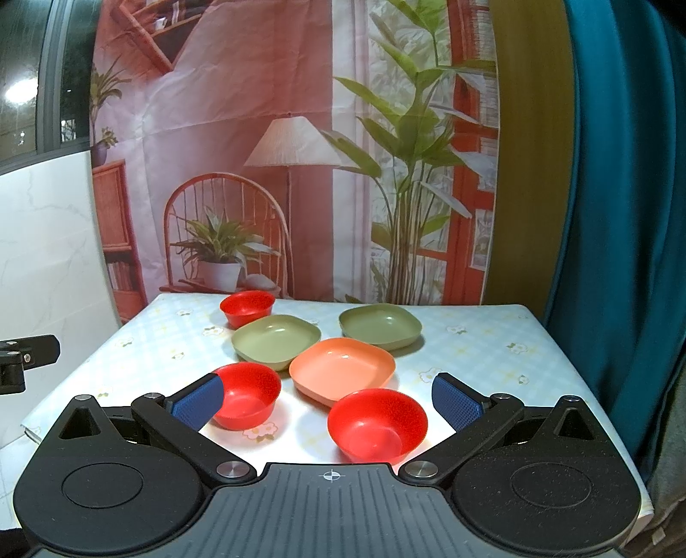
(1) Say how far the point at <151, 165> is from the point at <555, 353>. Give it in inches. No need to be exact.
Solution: Estimated: 45 inches.
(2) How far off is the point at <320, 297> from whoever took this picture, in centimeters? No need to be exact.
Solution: 88 centimeters from the camera.
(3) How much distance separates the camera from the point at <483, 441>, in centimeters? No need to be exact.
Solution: Around 6 centimeters.
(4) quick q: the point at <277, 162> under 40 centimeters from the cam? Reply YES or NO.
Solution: NO
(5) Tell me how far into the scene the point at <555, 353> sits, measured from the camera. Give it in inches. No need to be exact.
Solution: Roughly 21 inches from the viewpoint.
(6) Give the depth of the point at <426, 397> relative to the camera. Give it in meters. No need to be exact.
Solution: Maybe 0.46 meters.
